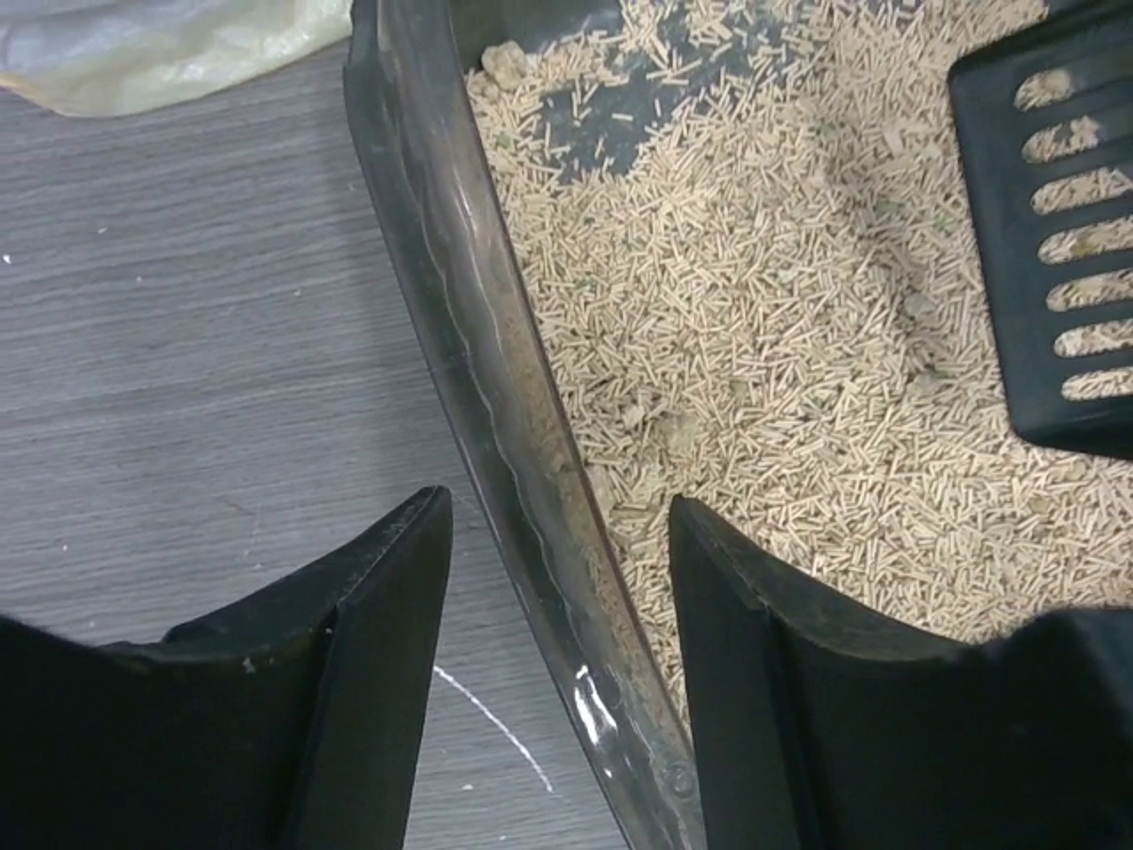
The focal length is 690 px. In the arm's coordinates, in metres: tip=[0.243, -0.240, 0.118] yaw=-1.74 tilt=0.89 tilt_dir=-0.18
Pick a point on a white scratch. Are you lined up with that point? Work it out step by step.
White scratch: at (517, 742)
Spot straight below the gripper: (552, 479)
Error right in the picture ≈ -0.011 m
Error up in the picture ≈ -0.097 m
Picture right, in the arm's axes = (cos(yaw), sin(yaw)) = (cos(-1.74), sin(-1.74)) = (-0.168, -0.986)
Picture up, in the arm's axes = (-sin(yaw), cos(yaw)) = (0.986, -0.168)
Move = error right · picture right + error up · picture up = -0.011 · (-0.168, -0.986) + (-0.097) · (0.986, -0.168) = (-0.094, 0.027) m
Goal = tip + move = (0.243, -0.240) + (-0.094, 0.027) = (0.149, -0.213) m
Distance to move = √((-0.094)² + 0.027²) = 0.098 m
Lined up (within 0.02 m)? 0.098 ≥ 0.02, so no
